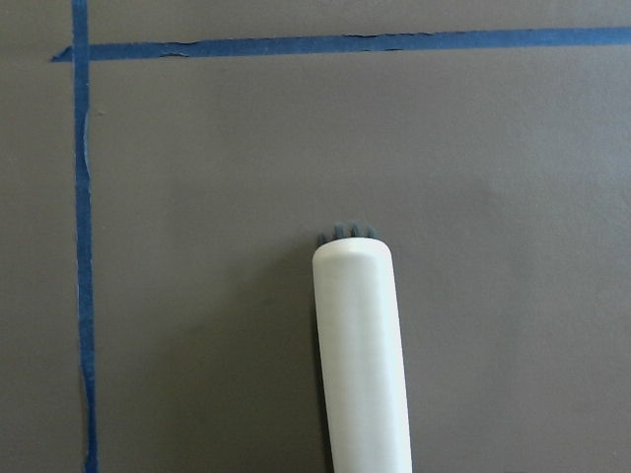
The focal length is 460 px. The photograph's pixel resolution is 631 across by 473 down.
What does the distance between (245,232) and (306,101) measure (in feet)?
0.285

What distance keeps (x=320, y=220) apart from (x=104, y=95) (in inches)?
6.07

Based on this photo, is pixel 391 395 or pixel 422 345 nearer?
pixel 391 395

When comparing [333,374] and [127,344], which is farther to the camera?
[127,344]

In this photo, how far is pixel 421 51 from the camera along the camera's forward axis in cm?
27.1

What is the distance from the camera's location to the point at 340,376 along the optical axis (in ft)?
0.739

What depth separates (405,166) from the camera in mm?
274

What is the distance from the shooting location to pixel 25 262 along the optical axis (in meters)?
0.287

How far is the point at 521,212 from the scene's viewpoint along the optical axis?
0.272 meters

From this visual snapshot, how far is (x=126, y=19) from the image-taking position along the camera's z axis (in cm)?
27.8

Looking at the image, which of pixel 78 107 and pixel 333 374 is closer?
pixel 333 374

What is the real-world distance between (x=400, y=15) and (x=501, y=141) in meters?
0.096

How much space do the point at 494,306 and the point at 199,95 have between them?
0.220 metres

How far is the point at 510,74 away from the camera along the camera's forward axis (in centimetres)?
27.0

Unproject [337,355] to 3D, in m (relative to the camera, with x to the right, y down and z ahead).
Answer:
(0.010, 0.060, 0.226)

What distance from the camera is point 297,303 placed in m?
0.280

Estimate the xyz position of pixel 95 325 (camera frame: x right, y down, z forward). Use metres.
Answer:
(-0.139, 0.057, 0.286)

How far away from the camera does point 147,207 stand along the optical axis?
0.282 meters

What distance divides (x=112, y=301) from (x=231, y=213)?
3.66 inches

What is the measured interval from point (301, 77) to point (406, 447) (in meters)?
0.216

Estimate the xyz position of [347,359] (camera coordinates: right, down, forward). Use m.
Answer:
(0.015, 0.061, 0.223)
